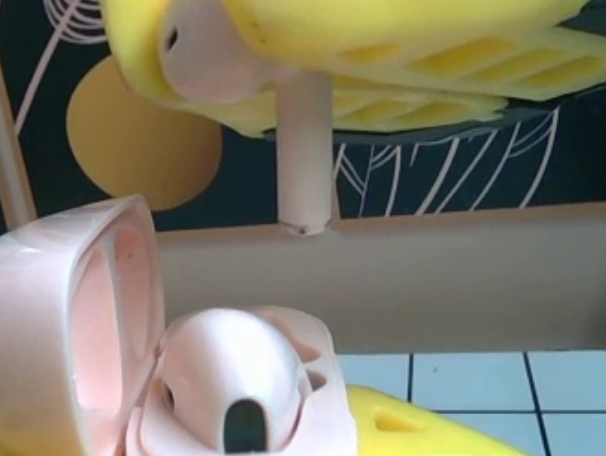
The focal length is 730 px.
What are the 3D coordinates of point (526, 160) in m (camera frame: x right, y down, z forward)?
(0.209, -0.064, 0.703)

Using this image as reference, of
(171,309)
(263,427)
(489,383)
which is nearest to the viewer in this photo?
(263,427)

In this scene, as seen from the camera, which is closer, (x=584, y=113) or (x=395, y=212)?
(x=584, y=113)

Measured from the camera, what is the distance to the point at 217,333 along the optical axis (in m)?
0.065

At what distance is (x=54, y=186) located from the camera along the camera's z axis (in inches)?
31.57

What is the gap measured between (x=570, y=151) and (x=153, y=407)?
27.01 inches

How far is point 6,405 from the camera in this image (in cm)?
6.0

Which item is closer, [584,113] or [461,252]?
[584,113]

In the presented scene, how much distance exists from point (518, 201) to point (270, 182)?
24.3 cm

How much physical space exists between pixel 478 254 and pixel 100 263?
698mm

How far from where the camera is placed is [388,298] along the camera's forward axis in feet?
2.542

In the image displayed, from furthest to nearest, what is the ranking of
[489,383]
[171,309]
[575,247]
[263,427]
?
1. [171,309]
2. [575,247]
3. [489,383]
4. [263,427]

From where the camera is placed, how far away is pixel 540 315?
0.752 m

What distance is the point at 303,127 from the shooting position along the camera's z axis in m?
0.081

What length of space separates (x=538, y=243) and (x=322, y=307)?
0.228 meters

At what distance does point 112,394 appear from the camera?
6.6 cm

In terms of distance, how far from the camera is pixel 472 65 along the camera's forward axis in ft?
0.281

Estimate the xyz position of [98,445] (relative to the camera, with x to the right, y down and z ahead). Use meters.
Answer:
(-0.017, 0.018, 0.062)

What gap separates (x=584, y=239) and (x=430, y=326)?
17.3 centimetres

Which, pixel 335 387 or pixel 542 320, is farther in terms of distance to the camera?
pixel 542 320

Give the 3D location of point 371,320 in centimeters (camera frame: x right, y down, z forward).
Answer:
(7.1, 9.6, 78.6)

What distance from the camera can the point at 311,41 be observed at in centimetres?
6.9
